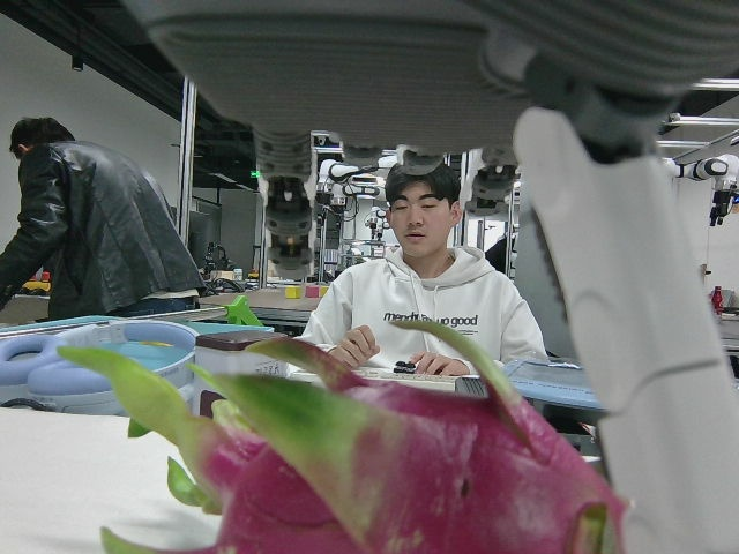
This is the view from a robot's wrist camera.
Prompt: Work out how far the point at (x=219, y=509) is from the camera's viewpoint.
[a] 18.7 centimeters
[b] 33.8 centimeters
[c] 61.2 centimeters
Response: a

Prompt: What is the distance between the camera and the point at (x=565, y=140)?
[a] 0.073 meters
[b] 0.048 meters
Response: a

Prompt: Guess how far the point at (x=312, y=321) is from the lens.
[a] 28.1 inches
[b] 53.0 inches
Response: b

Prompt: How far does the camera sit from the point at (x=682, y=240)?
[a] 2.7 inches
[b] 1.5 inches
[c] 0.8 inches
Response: a

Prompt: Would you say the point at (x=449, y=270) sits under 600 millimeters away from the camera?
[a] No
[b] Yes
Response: a

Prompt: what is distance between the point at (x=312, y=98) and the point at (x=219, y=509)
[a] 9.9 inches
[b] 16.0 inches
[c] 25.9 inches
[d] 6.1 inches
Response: d

